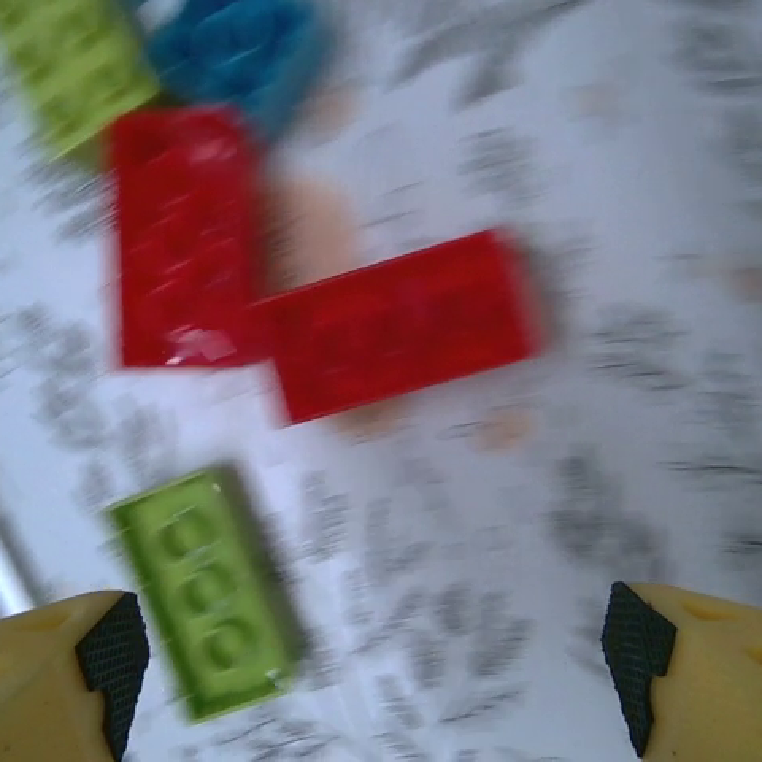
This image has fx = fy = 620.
To point the jaws dead-on at the long red plastic brick at (432, 316), how much should they move horizontally and vertically in the gripper's own frame in meters? No need to be exact. Leave out the unit. Use signs: + is left and up.
[-0.01, 0.02]
How far does the hand have to reach forward to get level with the long red plastic brick at (432, 316) in meters? No need to be exact. Leave out the unit.
0.07
